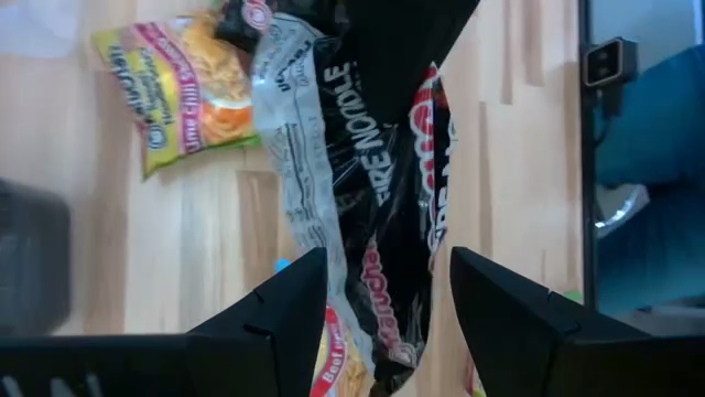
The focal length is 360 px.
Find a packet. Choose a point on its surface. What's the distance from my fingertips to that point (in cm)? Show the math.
Where the fingertips would meet: pixel (388, 264), depth ≈ 11.0 cm
Packet: pixel (177, 70), depth ≈ 29.1 cm
Forward = object depth − fingertip depth = 29.1 − 11.0 = 18.1 cm
Right of the fingertips ≈ -15.6 cm
Down from the fingertips ≈ -12.7 cm
Total distance = √(forward² + right² + down²) = √(18.1² + (-15.6)² + (-12.7)²) = 27.1 cm
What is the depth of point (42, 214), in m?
0.262
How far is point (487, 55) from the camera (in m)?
0.412
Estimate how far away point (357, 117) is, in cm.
11.4
